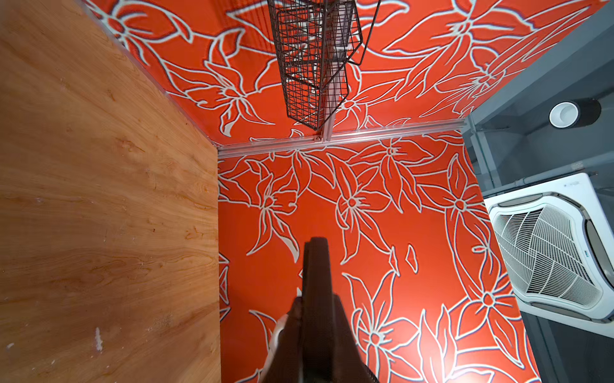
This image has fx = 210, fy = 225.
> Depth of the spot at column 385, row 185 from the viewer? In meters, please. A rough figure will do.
~0.79 m.
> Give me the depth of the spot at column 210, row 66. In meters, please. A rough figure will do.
~0.46 m.
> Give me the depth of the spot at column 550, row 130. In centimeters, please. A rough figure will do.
~214 cm.
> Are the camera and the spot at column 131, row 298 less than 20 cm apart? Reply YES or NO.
NO.
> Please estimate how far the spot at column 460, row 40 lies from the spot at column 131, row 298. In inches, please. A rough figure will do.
~31 in.
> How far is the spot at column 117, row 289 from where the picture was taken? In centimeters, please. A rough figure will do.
~31 cm.
